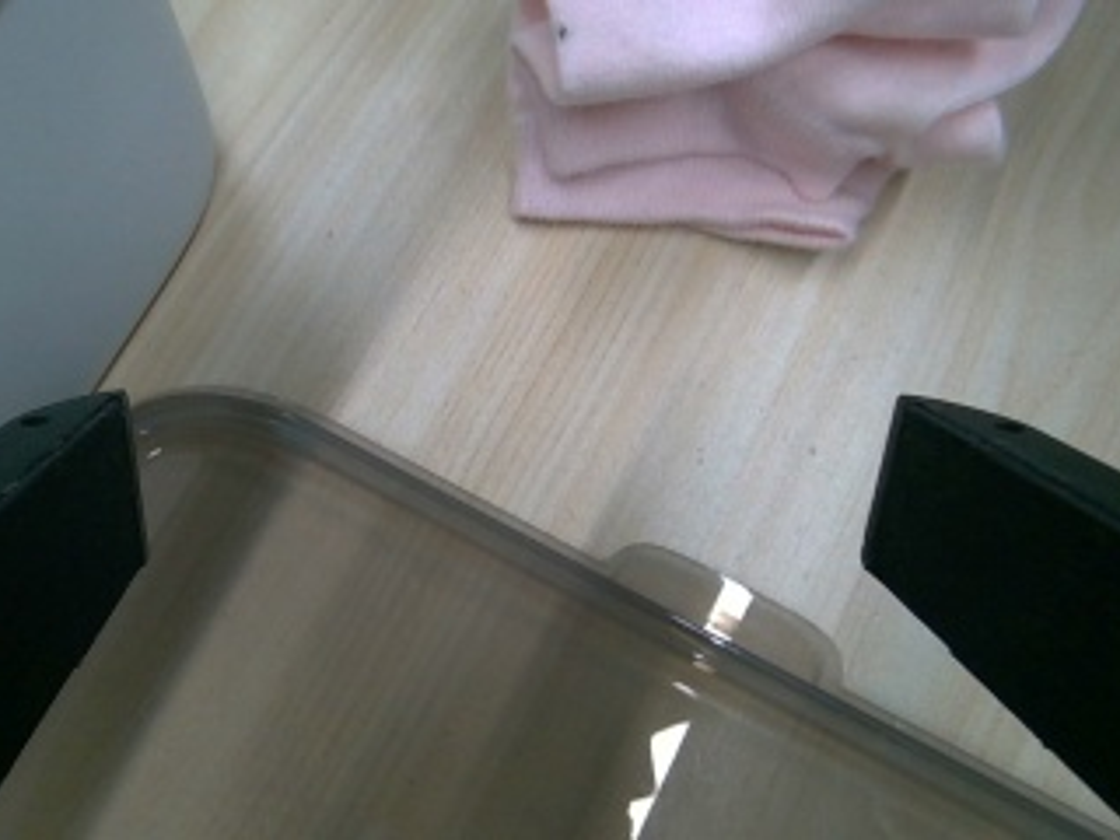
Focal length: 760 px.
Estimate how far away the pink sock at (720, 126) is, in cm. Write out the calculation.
Real size ~ 8.6 cm
Edge pixels: (519, 126), (1002, 126)
Apparent size = 1002 - 519 = 483 px
Distance = focal length * real size / apparent size = 760 * 8.6 / 483 = 13.5 cm
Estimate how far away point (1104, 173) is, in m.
0.158
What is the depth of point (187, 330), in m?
0.151
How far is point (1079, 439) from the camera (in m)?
0.145
